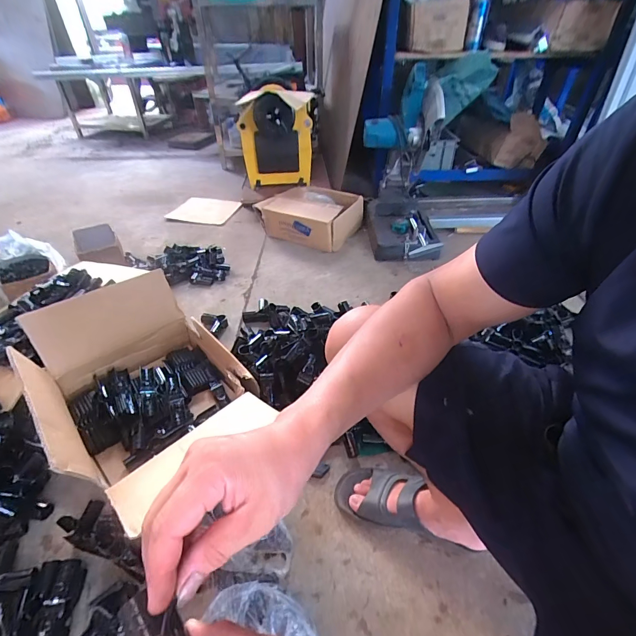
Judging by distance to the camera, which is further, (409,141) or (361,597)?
(409,141)

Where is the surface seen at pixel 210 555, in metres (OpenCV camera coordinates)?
(-0.071, 0.157, 0.238)

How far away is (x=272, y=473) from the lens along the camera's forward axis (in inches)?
10.08

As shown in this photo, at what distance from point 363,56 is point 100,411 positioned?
84.34 inches

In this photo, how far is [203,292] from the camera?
1242mm

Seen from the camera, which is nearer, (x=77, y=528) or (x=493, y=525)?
(x=493, y=525)

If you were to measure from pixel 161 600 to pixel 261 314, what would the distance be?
912 millimetres

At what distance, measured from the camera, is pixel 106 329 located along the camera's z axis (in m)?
0.828

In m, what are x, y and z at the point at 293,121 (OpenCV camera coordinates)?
(-0.112, -0.900, 1.643)

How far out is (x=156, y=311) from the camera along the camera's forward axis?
888mm

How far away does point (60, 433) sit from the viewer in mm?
594

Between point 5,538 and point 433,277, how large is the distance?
88.6 centimetres

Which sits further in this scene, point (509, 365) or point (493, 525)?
point (509, 365)

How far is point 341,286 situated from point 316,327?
16.18 inches

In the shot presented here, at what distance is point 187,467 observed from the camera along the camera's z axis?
248mm

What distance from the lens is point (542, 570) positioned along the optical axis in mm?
381

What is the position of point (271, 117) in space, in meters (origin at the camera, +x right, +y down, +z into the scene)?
(-0.209, -0.897, 1.607)

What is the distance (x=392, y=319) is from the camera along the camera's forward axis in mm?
385

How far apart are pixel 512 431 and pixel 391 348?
20.8 centimetres

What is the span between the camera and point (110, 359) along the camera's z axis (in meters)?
0.842

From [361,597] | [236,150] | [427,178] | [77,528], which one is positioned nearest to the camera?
[361,597]

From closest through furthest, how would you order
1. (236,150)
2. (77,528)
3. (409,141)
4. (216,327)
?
(77,528) → (216,327) → (409,141) → (236,150)

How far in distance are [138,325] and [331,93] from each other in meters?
1.996
